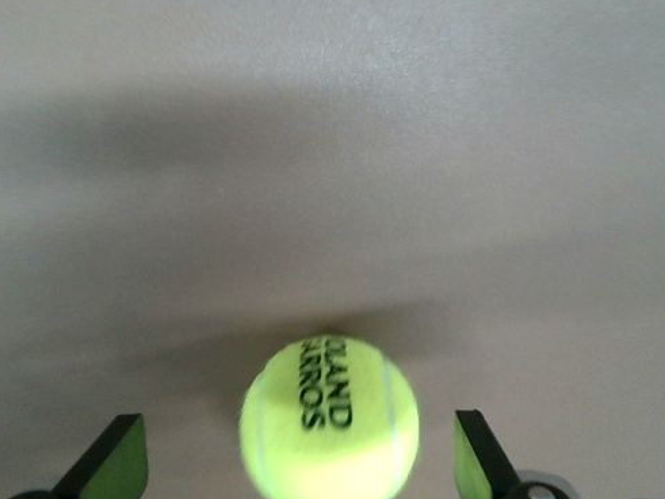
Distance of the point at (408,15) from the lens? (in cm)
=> 19.0 cm
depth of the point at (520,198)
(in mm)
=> 213 mm
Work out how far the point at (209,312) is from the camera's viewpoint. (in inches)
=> 8.5 in
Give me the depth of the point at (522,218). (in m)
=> 0.215 m
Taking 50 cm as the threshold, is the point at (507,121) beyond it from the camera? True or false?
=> false
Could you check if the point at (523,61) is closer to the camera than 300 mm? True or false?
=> true
